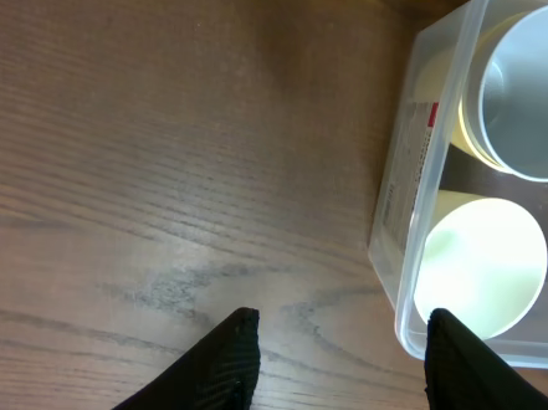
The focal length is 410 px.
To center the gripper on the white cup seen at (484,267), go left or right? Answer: right
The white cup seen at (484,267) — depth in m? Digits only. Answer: 0.210
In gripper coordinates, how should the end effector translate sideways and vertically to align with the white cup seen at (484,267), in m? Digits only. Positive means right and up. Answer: 0.078, -0.056
